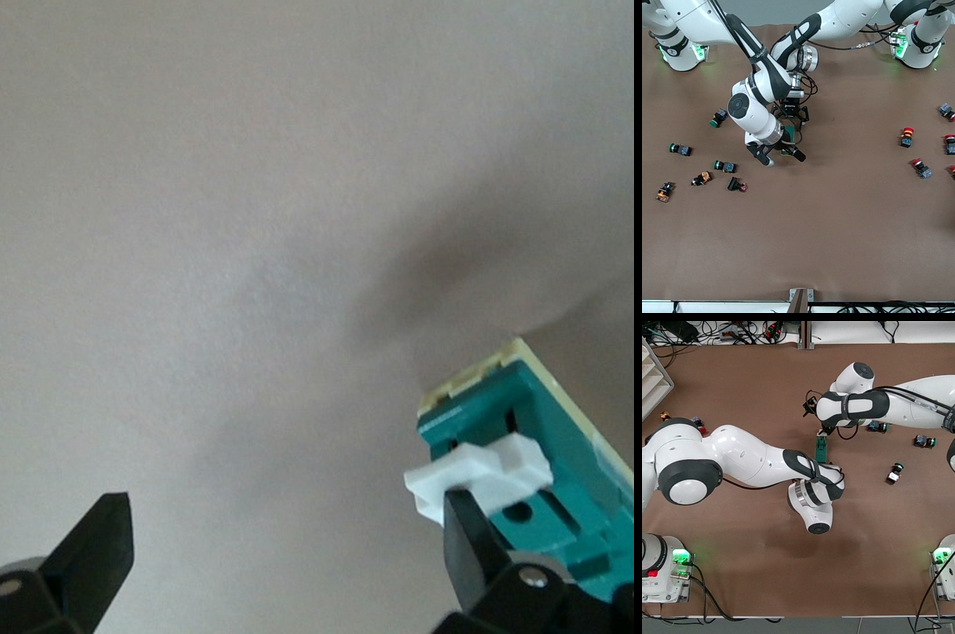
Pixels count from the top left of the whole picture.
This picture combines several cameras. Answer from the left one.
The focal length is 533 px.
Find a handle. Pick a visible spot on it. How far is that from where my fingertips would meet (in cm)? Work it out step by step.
Where the fingertips would meet: at (287, 500), depth ≈ 16.4 cm
Handle: at (480, 478), depth ≈ 14.9 cm
Ahead = object depth - fingertip depth = 14.9 - 16.4 = -1.5 cm
Right of the fingertips ≈ 5.5 cm
Down from the fingertips ≈ -1.1 cm
Total distance = sqrt(ahead^2 + right^2 + down^2) = sqrt((-1.5)^2 + 5.5^2 + (-1.1)^2) = 5.8 cm
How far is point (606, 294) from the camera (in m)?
0.171
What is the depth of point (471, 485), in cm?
15.2
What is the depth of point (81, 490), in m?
0.300
